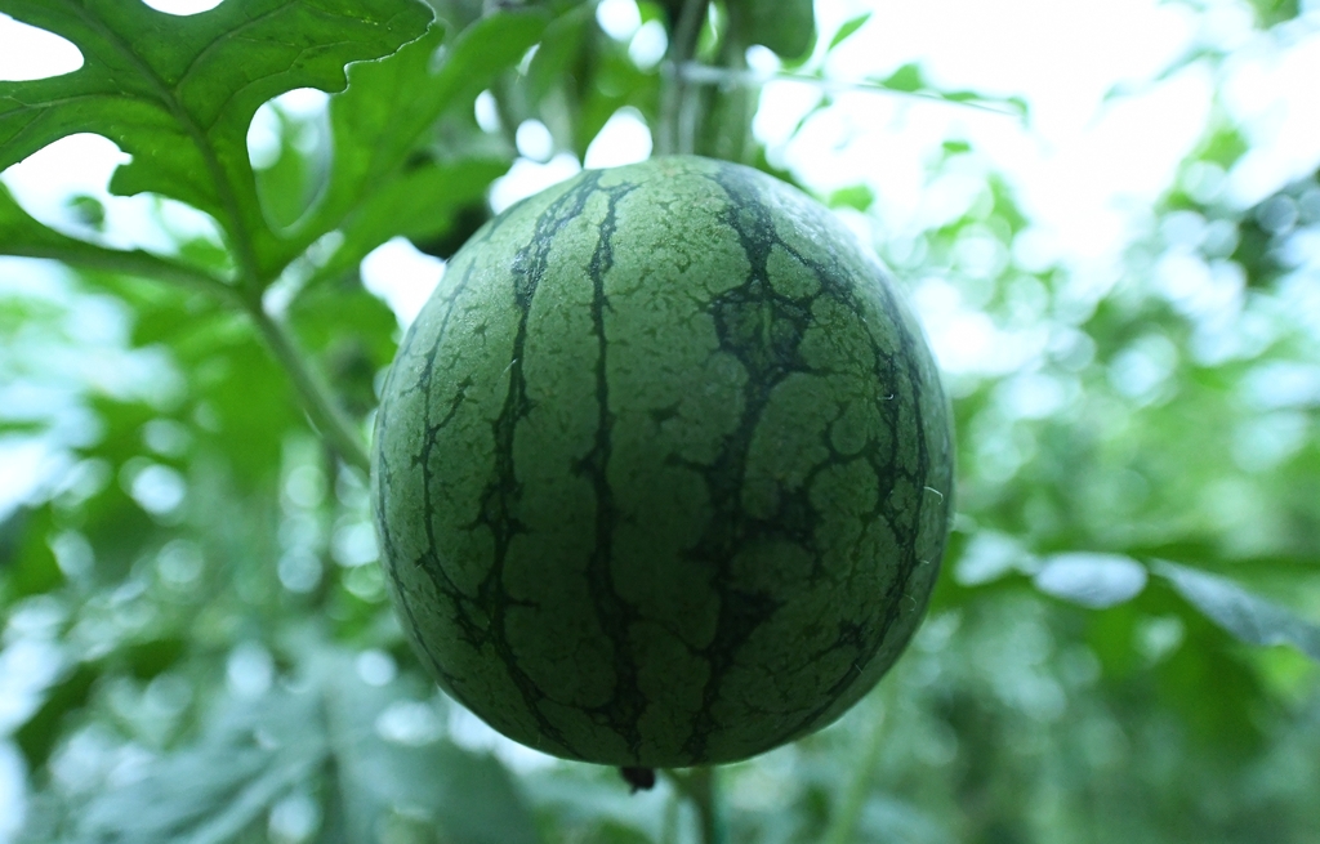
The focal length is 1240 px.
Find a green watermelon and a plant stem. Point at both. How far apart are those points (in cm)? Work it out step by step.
Green watermelon: pixel (664, 468), depth ≈ 28.7 cm
Plant stem: pixel (312, 391), depth ≈ 43.0 cm
Difference across the image ≈ 12.4 cm
Depth difference = 43.0 − 28.7 = 14.3 cm
Straight-line distance = √(difference across the image² + depth difference²) = √(12.4² + 14.3²) = 18.9 cm
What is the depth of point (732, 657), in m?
0.295
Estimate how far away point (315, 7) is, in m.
0.317
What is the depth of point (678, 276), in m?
0.304
